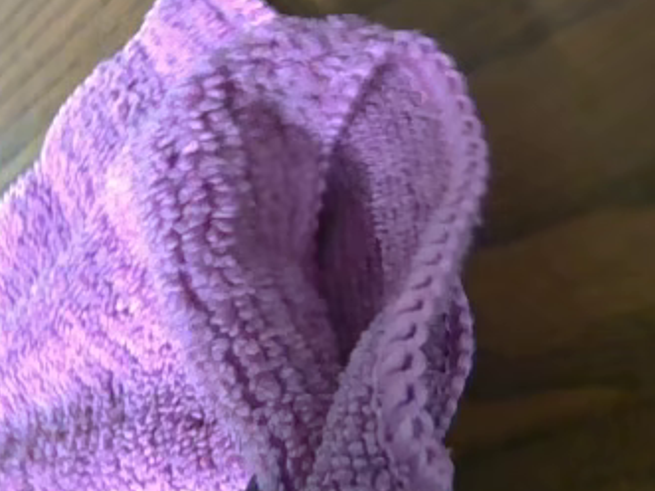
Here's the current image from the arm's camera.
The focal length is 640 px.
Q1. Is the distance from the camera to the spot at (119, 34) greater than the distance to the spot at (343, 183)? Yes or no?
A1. yes

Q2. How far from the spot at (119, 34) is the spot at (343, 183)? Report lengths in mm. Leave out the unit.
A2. 65

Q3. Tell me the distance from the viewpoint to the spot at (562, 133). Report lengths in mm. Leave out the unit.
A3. 83

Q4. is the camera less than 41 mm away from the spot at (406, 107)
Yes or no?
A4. no

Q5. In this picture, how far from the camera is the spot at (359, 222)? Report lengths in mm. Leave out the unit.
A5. 98

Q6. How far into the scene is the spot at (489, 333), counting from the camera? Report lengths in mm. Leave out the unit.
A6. 89

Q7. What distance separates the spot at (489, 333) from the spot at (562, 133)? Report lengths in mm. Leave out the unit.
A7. 28

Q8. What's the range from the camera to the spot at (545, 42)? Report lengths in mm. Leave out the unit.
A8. 85

